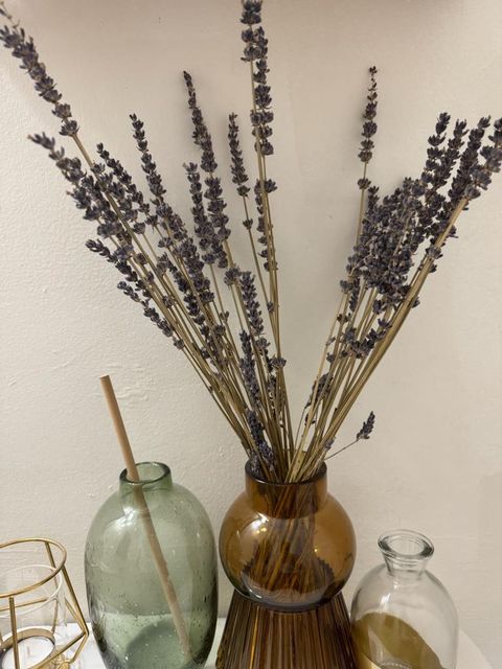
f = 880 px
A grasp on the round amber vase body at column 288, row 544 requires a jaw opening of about 0.087 m.
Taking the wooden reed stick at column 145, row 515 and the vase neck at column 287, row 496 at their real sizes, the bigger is the wooden reed stick.
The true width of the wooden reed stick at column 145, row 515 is 0.006 m.
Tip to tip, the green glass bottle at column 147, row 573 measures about 0.138 m.
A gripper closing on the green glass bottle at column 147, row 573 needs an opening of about 0.086 m.
